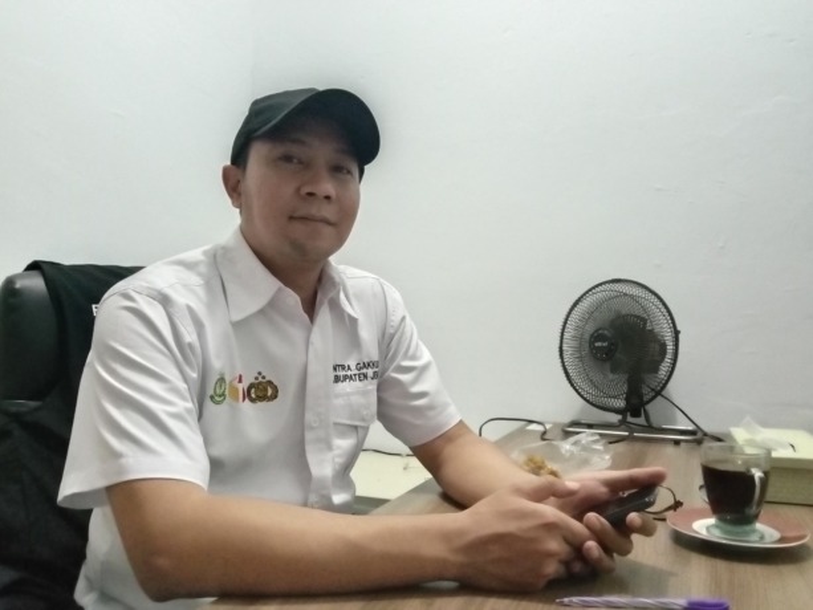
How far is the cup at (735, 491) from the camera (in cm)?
67.5
